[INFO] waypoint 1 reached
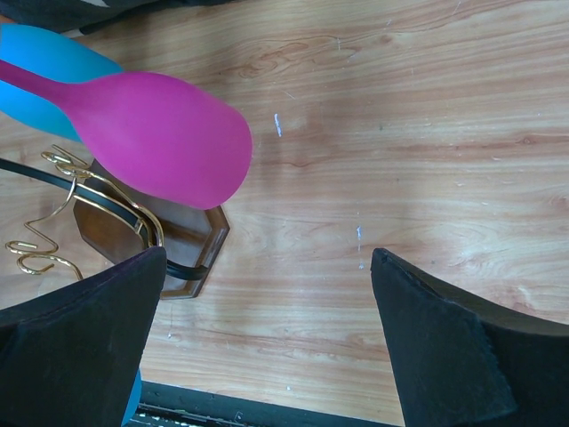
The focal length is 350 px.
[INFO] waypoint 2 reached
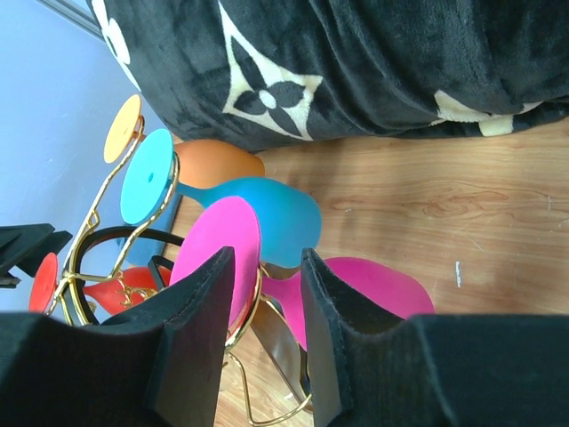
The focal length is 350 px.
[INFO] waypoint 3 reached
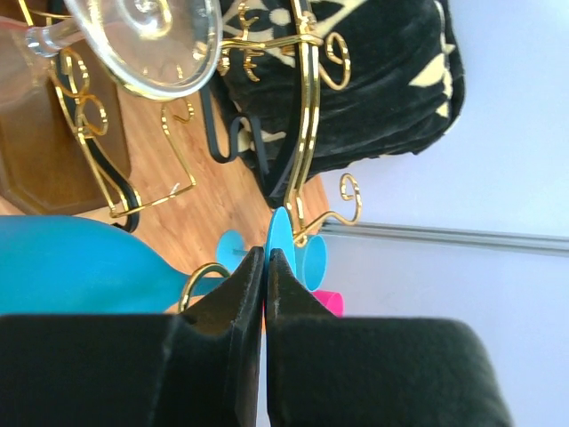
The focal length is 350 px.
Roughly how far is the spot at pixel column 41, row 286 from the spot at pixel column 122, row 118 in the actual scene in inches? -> 12.3 inches
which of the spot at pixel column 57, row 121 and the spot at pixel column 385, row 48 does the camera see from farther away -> the spot at pixel column 385, row 48
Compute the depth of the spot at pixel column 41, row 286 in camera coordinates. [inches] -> 5.8 inches
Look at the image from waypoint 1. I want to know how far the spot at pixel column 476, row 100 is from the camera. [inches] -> 12.2 inches
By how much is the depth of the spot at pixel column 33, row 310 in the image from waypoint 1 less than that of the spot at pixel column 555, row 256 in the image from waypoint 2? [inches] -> 8.7 inches
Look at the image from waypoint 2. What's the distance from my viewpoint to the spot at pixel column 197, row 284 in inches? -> 3.9 inches
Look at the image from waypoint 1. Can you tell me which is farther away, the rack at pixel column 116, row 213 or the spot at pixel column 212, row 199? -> the rack at pixel column 116, row 213
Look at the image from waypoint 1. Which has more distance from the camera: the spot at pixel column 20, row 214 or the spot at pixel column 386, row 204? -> the spot at pixel column 20, row 214
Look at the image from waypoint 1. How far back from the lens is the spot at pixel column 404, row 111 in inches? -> 13.0 inches
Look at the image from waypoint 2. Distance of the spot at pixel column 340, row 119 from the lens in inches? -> 13.8 inches
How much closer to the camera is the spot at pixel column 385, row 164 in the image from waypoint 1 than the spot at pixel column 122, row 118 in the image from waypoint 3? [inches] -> 3.1 inches
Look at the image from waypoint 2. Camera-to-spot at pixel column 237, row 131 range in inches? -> 17.6 inches
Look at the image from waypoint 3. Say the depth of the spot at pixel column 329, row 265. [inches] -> 35.4 inches
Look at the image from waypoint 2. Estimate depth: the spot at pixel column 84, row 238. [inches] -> 12.3 inches
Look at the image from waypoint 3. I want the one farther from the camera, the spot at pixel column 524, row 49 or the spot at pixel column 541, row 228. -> the spot at pixel column 541, row 228
